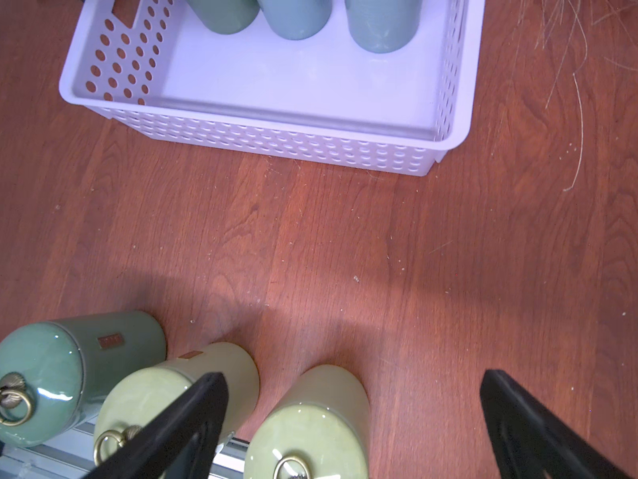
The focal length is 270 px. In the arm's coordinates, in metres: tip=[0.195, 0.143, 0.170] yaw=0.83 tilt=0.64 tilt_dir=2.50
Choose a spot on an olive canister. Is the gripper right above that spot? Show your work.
Olive canister: pixel (55, 366)
Spot straight below the gripper: (371, 325)
Gap right in the image ~ -0.216 m
Gap up in the image ~ -0.020 m
Image right, in the arm's axes = (cos(yaw), sin(yaw)) = (cos(0.83), sin(0.83)) = (0.675, 0.738)
Image up, in the arm's axes = (-sin(yaw), cos(yaw)) = (-0.738, 0.675)
Move = gap right * image right + gap up * image up = -0.216 * (0.675, 0.738) + (-0.020) * (-0.738, 0.675) = (-0.131, -0.173) m
Goal = tip + move = (0.195, 0.143) + (-0.131, -0.173) = (0.064, -0.030) m
Length of the move = sqrt((-0.131)**2 + (-0.173)**2) = 0.217 m
Lined up (within 0.02 m)? 0.217 >= 0.02, so no
